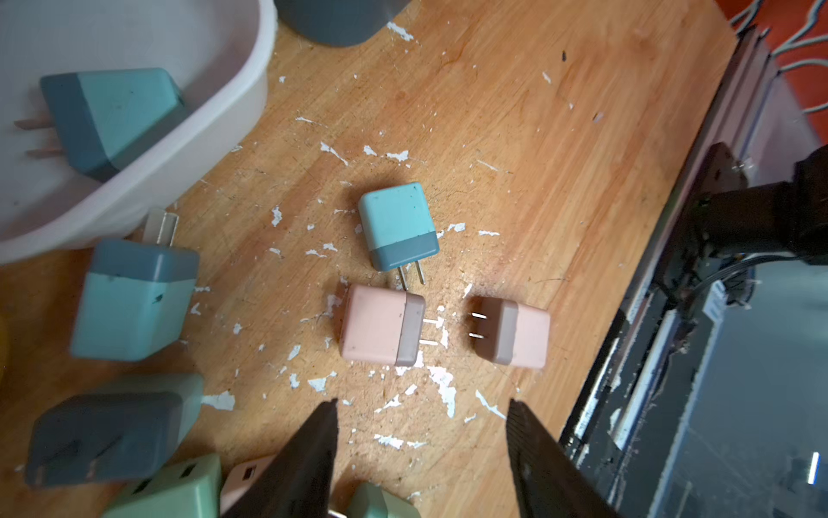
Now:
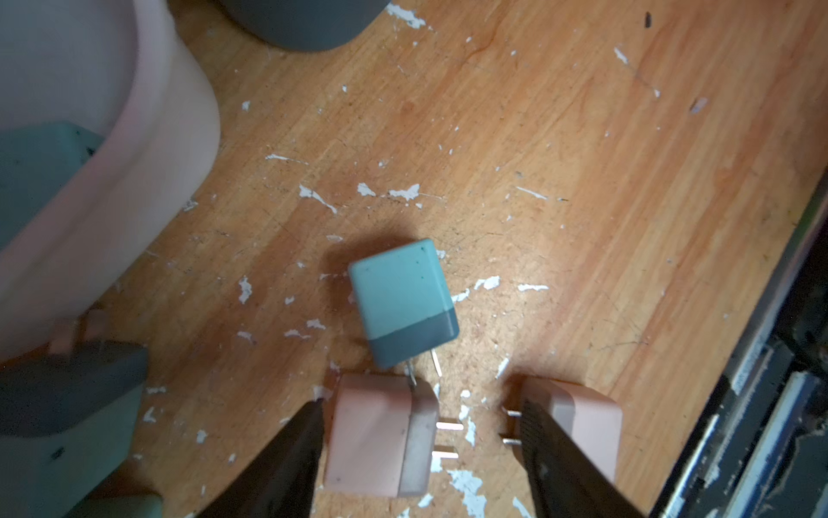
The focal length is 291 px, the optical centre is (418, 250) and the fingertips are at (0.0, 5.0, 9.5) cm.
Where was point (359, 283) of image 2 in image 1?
[368, 207]
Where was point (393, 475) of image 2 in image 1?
[393, 346]
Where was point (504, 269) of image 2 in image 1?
[469, 218]
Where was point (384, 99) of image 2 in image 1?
[383, 87]
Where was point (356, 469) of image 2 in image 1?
[366, 340]
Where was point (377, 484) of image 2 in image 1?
[381, 352]
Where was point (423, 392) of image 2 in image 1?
[414, 293]
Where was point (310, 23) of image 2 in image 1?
[334, 26]
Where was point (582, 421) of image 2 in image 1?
[523, 320]
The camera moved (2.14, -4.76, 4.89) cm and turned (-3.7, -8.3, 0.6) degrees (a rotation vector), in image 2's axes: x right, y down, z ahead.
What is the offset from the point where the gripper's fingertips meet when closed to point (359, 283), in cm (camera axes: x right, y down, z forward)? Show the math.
Same point in image 1: (368, 207)
Lens distortion: small
With the camera's turn undone = (368, 207) rotated by (3.7, 8.3, -0.6) degrees = (410, 189)
Parallax in y = 189 - 283 = -94 px
Pixels from centre = 189 - 250 = -61 px
Depth = (focal length * move down - pixels from centre * move ahead) / parallax = (291 * (-4.76) - (-61) * 4.89) / (-94) = (-1385.16 - (-298.29)) / (-94) = -1086.87 / (-94) = 11.6 cm
Right of the camera = (x - centre x) * depth / focal length = (359 - 418) * 11.6 / 291 = -2.4 cm
Down from the camera = (y - centre y) * depth / focal length = (283 - 250) * 11.6 / 291 = 1.3 cm
From the fingertips = (right, down, depth) - fingertips = (-2.4, 1.3, 11.6) - (0.0, 5.0, 9.5) = (-2.4, -3.7, 2.1) cm
Would the fingertips close on that exact spot? no
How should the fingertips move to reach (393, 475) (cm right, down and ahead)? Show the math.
Same point in image 1: (393, 346)
Lens distortion: small
With the camera's turn undone = (393, 346) rotated by (3.7, 8.3, -0.6) degrees = (436, 325)
Parallax in y = 325 - 475 = -150 px
Pixels from centre = 325 - 250 = 75 px
Depth = (focal length * move down - pixels from centre * move ahead) / parallax = (291 * (-4.76) - 75 * 4.89) / (-150) = (-1385.16 - 366.75) / (-150) = -1751.91 / (-150) = 11.7 cm
Right of the camera: about -1.0 cm
Down from the camera: about 8.5 cm
From the fingertips = (right, down, depth) - fingertips = (-1.0, 8.5, 11.7) - (0.0, 5.0, 9.5) = (-1.0, 3.5, 2.2) cm
Would the fingertips close on that exact spot? no
